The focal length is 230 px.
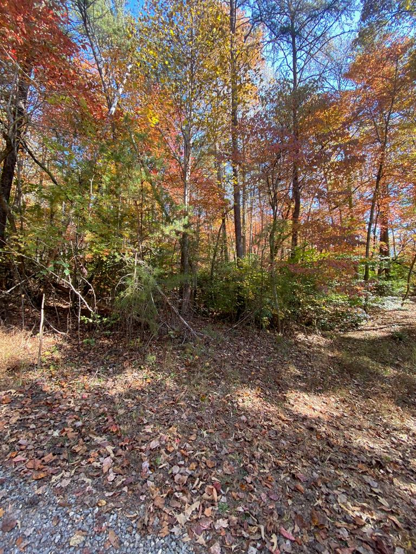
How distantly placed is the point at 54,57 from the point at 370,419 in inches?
369

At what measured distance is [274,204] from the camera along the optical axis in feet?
21.1

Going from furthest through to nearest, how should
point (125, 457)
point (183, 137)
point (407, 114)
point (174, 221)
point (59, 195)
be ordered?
1. point (407, 114)
2. point (183, 137)
3. point (174, 221)
4. point (59, 195)
5. point (125, 457)

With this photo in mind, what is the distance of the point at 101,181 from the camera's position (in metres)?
4.52

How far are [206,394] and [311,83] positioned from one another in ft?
26.3

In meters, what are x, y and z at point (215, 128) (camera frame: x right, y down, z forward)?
(0.21, -4.18, 6.54)

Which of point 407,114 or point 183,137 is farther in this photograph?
point 407,114

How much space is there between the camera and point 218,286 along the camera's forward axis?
7098 mm

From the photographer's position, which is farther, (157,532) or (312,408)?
(312,408)

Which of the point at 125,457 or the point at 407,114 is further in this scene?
the point at 407,114

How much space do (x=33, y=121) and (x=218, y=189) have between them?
17.0 ft

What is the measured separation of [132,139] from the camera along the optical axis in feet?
15.8

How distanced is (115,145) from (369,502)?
6.42 m

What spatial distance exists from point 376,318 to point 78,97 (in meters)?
11.7

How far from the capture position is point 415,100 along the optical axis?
285 inches

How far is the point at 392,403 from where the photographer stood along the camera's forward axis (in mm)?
4203

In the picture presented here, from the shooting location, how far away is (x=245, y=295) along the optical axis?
6672 mm

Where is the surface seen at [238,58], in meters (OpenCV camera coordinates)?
(0.84, -6.01, 6.39)

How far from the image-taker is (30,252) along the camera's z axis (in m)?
4.15

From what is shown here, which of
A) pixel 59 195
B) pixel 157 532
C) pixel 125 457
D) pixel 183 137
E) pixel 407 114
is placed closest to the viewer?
pixel 157 532

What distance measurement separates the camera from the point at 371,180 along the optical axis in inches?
360

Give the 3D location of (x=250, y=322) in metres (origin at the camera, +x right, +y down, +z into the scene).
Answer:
(1.25, 1.33, 6.82)

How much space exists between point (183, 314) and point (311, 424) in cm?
379
